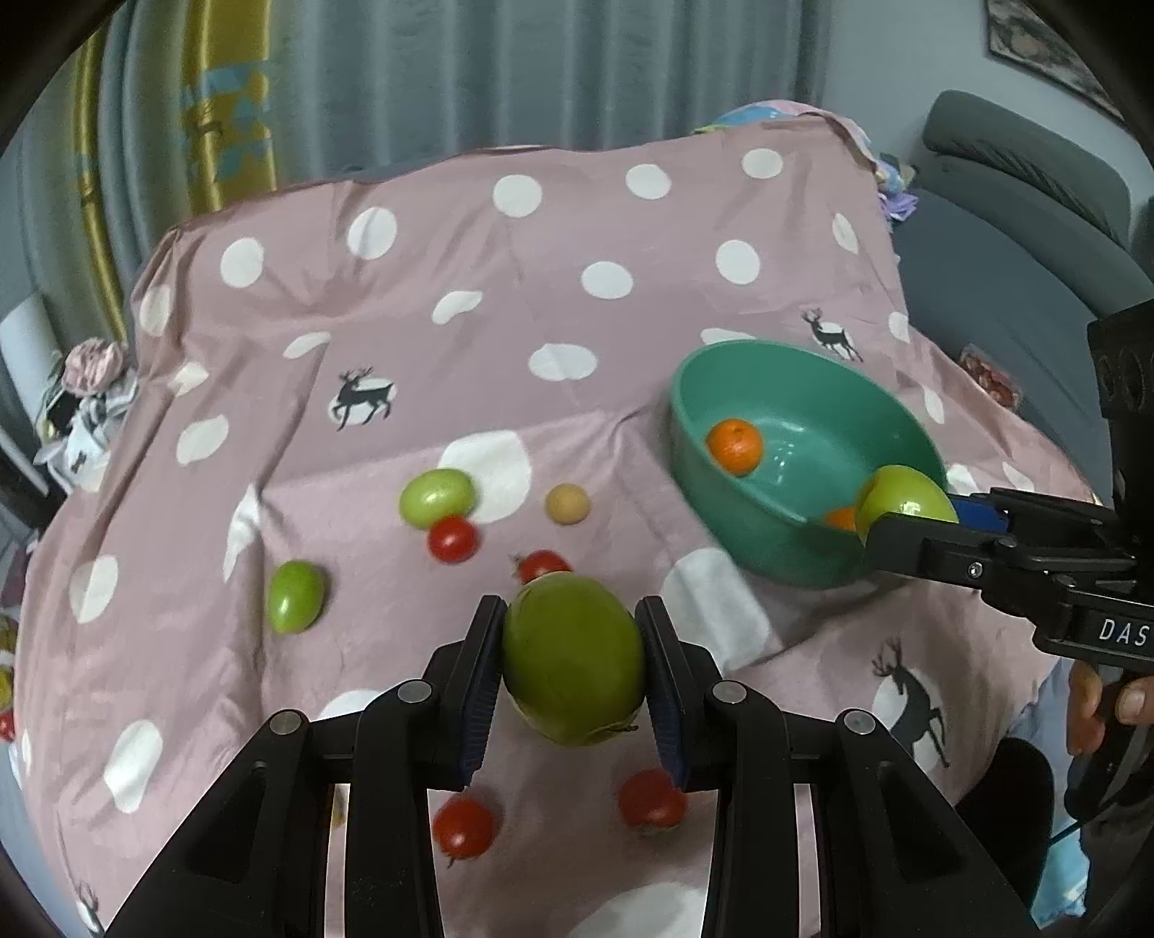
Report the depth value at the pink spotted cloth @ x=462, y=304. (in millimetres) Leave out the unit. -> 498
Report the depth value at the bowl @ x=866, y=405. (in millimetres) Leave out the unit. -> 308
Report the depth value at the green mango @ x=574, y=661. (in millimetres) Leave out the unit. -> 90
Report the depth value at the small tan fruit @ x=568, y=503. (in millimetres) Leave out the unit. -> 281
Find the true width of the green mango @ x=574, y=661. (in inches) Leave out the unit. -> 1.3
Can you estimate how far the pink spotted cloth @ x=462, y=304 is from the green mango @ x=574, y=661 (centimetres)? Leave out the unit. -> 50.6
